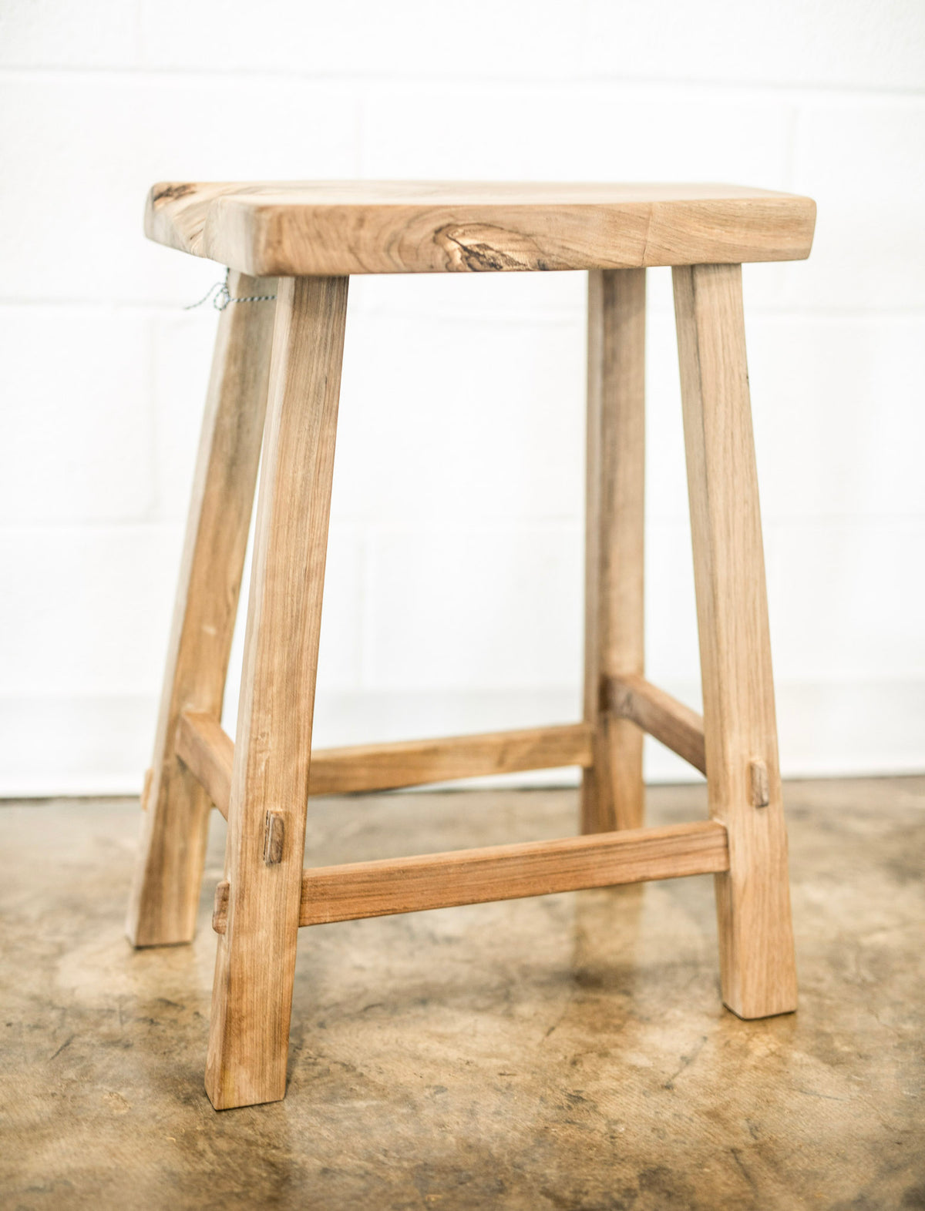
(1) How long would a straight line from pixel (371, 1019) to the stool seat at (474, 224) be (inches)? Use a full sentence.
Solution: The stool seat at (474, 224) lies at a distance from pixel (371, 1019) of about 25 in.
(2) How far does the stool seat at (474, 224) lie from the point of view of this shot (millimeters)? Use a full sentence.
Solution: Measured from the camera, the stool seat at (474, 224) is 1286 mm away.
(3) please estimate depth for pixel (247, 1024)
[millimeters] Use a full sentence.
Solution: Pixel (247, 1024) lies at roughly 1408 mm from the camera.
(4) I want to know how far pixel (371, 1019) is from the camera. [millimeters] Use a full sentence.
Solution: Pixel (371, 1019) lies at roughly 1541 mm from the camera.
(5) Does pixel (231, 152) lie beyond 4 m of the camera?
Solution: Nope
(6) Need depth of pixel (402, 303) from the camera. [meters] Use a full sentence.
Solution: Pixel (402, 303) sits 1.87 m from the camera.
